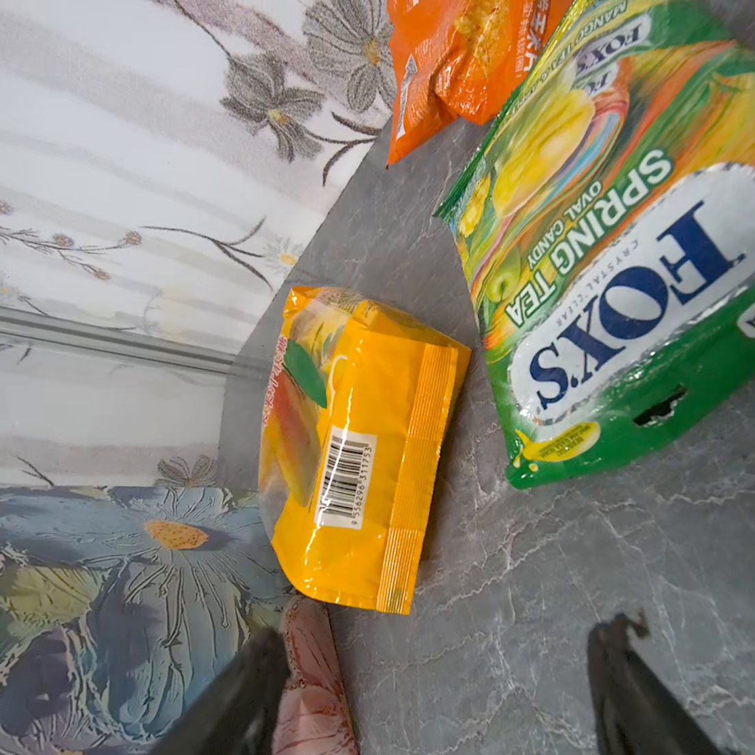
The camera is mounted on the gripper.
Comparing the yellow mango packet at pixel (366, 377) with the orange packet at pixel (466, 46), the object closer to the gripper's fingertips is the yellow mango packet.
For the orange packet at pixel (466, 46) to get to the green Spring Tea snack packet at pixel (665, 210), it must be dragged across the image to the right.
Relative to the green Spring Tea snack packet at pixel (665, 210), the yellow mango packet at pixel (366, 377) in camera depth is farther.
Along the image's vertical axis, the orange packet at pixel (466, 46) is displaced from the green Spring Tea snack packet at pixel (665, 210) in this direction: up.
